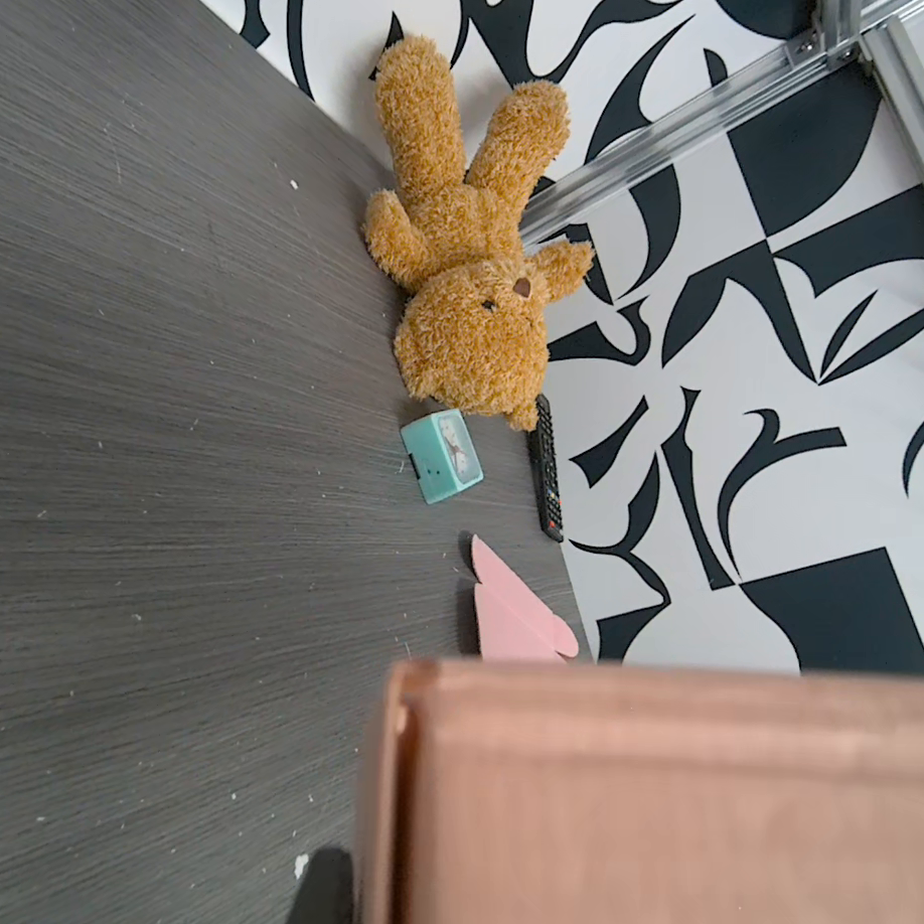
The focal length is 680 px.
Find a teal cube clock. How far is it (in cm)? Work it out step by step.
Pixel: (439, 445)
Endpoints: (428, 416), (456, 492)
Size in pixels = √((456 − 428)² + (492 − 416)²) = 81 px
Physical size ≈ 5.8 cm
Distance = focal length × physical size / size in pixels = 680 × 5.8 / 81 = 48.7 cm
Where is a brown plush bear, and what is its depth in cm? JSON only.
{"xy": [472, 344], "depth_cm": 53.8}
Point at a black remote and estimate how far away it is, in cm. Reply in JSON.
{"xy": [540, 470], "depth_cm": 75.5}
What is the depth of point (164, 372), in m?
0.332
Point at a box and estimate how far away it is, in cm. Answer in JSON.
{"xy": [754, 890], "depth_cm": 5.3}
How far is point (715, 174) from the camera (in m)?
0.769
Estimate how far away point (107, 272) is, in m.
0.321
